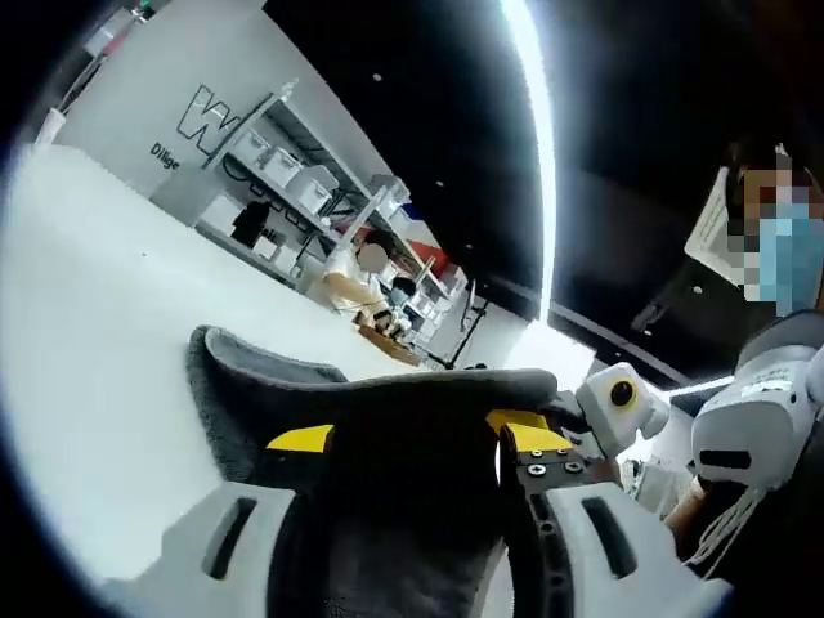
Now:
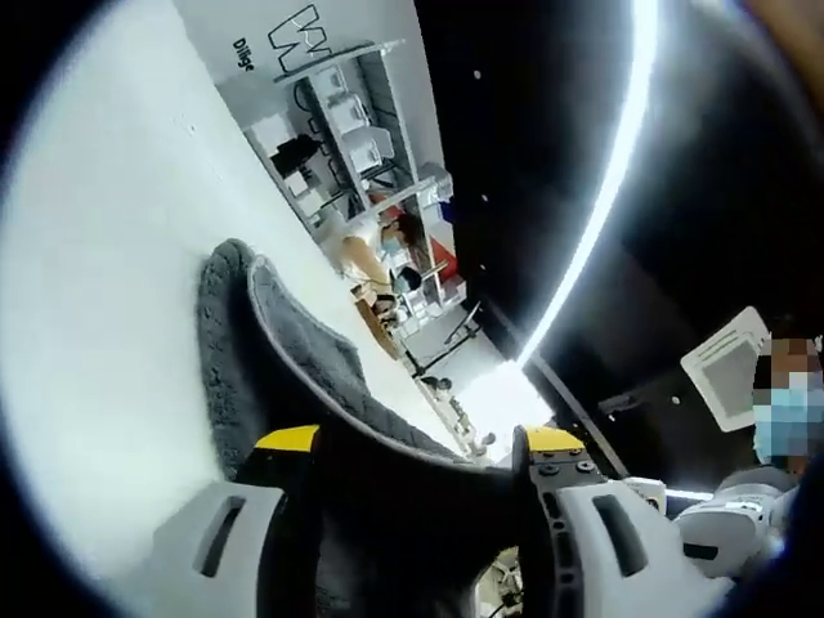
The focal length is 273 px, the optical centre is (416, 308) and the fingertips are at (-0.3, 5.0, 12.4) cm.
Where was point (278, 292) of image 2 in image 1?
[244, 348]
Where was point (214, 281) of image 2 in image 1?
[194, 358]
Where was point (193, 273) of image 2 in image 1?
[180, 359]
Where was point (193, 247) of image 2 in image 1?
[176, 341]
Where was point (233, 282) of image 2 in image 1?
[206, 352]
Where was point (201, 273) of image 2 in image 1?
[185, 357]
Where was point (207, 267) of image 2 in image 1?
[188, 351]
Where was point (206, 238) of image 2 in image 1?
[185, 331]
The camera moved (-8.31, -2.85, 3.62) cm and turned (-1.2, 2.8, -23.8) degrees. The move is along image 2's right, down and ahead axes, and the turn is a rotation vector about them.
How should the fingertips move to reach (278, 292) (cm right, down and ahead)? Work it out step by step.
In image 1: (244, 348)
Lens distortion: too large to triangulate
Depth ≈ 18.5 cm
Right of the camera ≈ -10.3 cm
Down from the camera ≈ -1.2 cm
Offset = (right, down, depth) − fingertips = (-10.3, -1.2, 18.5) − (-0.3, 5.0, 12.4) = (-10.0, -6.2, 6.1) cm
Would closing now pinch that exact spot? no
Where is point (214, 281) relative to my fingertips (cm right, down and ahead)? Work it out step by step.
In image 1: (194, 358)
Lens distortion: too large to triangulate
Depth ≈ 13.6 cm
Right of the camera ≈ -12.7 cm
Down from the camera ≈ -1.7 cm
Offset = (right, down, depth) − fingertips = (-12.7, -1.7, 13.6) − (-0.3, 5.0, 12.4) = (-12.4, -6.7, 1.2) cm
Would closing now pinch that exact spot? no
